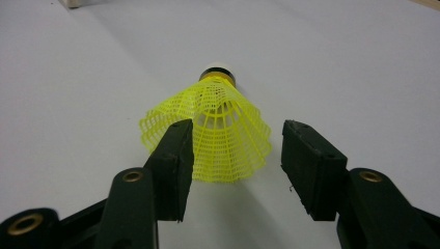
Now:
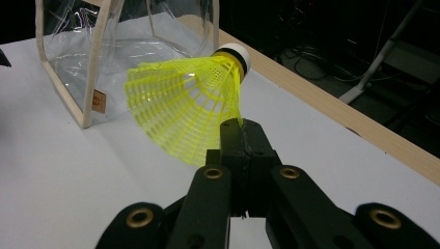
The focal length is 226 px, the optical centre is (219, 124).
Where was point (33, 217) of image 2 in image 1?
out of view
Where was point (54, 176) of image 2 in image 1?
[29, 55]
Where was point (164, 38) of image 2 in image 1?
out of view
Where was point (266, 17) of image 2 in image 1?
out of view
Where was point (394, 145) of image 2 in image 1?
out of view
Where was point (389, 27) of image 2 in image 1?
out of view
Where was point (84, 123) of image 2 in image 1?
[70, 2]
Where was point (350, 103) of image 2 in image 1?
hidden
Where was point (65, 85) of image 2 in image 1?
out of view
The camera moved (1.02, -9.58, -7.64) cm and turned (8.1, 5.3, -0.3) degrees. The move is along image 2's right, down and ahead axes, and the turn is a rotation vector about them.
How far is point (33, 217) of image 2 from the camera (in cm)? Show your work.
In image 1: out of view, so can't triangulate
Depth by eye ≈ 23.1 cm
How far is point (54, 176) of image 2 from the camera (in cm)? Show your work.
In image 1: (29, 55)
Lens distortion: small
With the camera's turn undone = (29, 55) rotated by (-8.1, -5.3, 0.3) degrees = (-2, 83)
Parallax in y = 83 - 176 = -93 px
Pixels from centre = 83 - 124 = -41 px
Depth = (focal length · move down - pixels from centre · move ahead) / parallax = (226 · (-9.58) - (-41) · (-7.64)) / (-93) = (-2165.08 - 313.24) / (-93) = -2478.32 / (-93) = 26.6 cm
